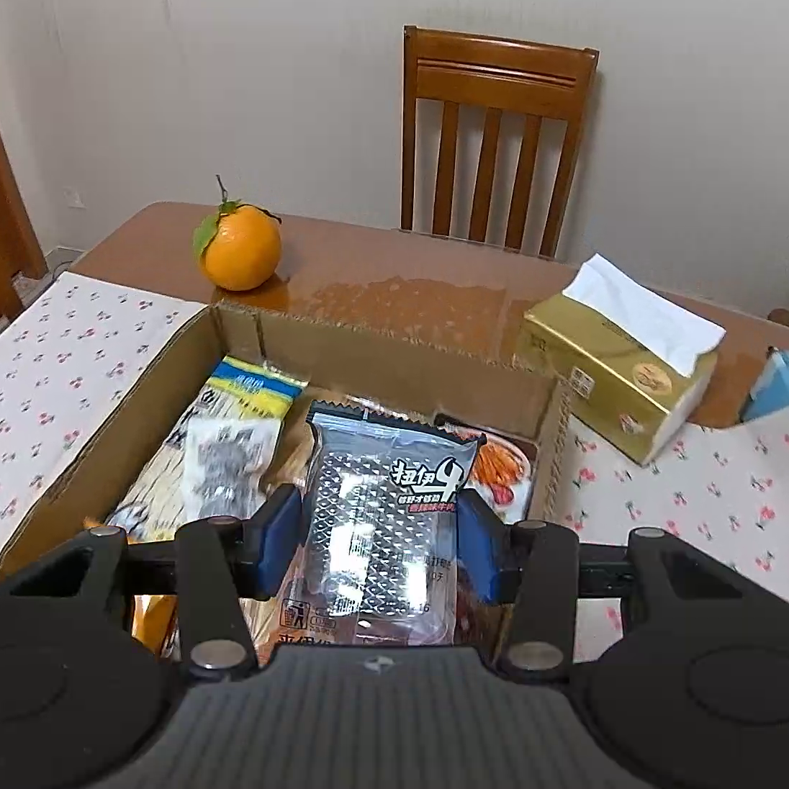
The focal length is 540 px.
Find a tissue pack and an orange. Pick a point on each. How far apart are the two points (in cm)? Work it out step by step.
Tissue pack: pixel (630, 396), depth ≈ 32.7 cm
Orange: pixel (238, 240), depth ≈ 45.6 cm
Offset in the image plane ≈ 32.0 cm
Depth offset = 45.6 − 32.7 = 12.9 cm
Total distance = √(offset in the image plane² + depth offset²) = √(32.0² + 12.9²) = 34.5 cm
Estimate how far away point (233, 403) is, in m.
0.35
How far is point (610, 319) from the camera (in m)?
0.37
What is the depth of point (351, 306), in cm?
48.1
